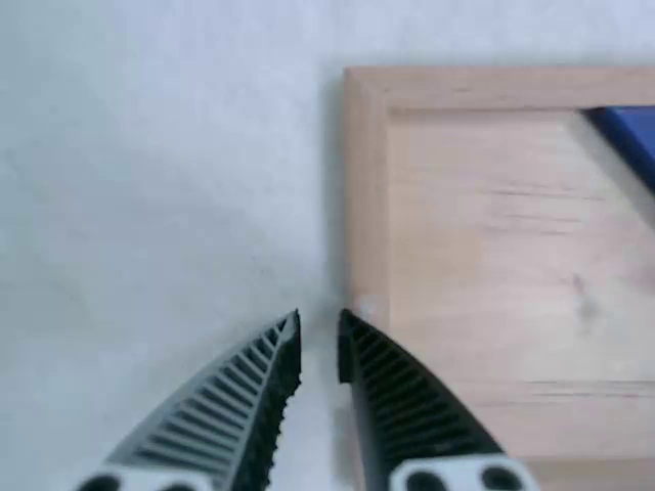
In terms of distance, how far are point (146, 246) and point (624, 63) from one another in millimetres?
140

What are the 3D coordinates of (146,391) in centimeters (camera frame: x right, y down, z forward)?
(-5.3, 4.8, 14.7)

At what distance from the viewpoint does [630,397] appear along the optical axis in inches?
5.90

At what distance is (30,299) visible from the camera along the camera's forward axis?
137 mm

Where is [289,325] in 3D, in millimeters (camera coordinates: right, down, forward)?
(-7, 22, 119)

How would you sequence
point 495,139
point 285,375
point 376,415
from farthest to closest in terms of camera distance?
point 495,139 → point 285,375 → point 376,415

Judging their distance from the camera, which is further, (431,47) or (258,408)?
(431,47)

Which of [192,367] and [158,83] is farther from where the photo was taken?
[192,367]

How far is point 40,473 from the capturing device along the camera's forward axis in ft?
0.51

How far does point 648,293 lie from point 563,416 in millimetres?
47

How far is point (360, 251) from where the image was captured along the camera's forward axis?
0.14 meters

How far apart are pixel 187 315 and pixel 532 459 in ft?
0.40

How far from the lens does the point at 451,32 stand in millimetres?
122

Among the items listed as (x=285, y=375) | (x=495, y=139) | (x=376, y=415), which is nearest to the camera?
(x=376, y=415)

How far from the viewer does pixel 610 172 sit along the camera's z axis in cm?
13.4

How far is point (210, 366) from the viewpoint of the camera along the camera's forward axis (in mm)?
104

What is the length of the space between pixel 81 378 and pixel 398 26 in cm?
13.8

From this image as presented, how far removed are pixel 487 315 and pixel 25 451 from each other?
155 millimetres

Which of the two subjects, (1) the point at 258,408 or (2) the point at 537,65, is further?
(2) the point at 537,65

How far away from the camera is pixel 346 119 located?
12.6cm

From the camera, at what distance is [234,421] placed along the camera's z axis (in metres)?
0.09

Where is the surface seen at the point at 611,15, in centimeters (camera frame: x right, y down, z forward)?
(7.7, -5.8, 12.1)

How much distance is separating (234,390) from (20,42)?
10.4cm
